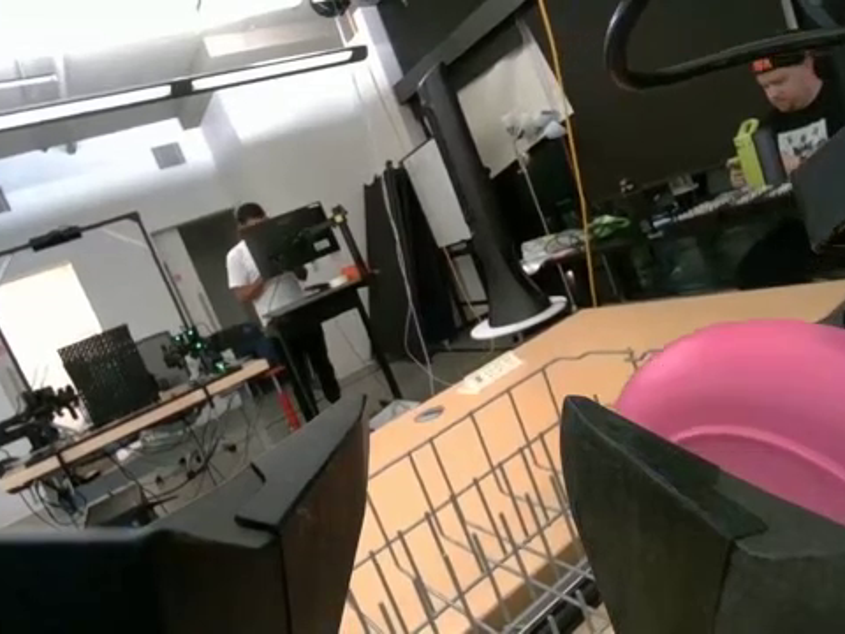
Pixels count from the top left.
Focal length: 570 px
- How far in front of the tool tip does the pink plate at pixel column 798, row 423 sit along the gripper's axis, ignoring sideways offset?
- 3.1 in in the pointing direction.
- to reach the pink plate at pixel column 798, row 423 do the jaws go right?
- Yes.
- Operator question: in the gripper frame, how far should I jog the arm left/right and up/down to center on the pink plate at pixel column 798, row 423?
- Go 4.9 in to the right and 1.8 in down.
